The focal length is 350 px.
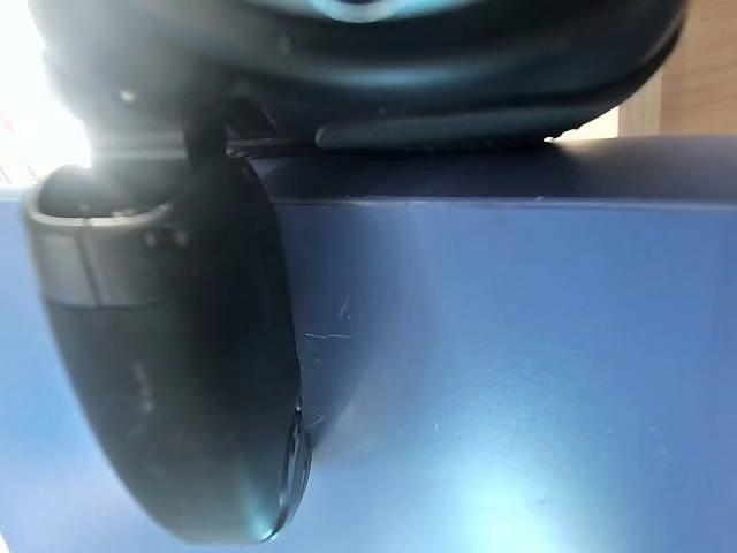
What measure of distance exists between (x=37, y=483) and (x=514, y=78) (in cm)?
21.0

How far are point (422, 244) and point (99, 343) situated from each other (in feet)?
0.181

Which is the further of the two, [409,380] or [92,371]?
[409,380]

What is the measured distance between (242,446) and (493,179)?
70 mm

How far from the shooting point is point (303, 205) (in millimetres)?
67

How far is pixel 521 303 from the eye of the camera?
7.2cm

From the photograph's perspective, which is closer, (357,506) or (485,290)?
(485,290)

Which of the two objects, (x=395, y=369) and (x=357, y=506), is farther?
(x=357, y=506)

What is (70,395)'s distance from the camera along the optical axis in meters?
0.112

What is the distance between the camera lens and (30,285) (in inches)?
3.91

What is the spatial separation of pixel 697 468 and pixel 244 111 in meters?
0.122

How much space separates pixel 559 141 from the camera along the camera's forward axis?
83 mm

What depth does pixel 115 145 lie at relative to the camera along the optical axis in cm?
5.0

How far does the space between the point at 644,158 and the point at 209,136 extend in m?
0.084

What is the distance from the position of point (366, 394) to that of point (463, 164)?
59 millimetres

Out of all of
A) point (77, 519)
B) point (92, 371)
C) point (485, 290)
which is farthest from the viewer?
point (77, 519)

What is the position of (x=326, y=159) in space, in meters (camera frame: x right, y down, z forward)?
(-0.012, -0.029, 0.084)

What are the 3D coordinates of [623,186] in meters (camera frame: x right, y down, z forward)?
(0.045, -0.017, 0.064)

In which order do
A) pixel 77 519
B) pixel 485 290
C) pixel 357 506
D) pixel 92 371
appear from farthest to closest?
pixel 77 519, pixel 357 506, pixel 485 290, pixel 92 371

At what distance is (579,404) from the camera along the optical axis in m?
0.077

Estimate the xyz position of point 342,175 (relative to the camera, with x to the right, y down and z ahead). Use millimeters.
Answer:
(-7, -23, 77)

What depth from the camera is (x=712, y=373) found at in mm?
69

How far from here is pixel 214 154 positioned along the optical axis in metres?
0.053
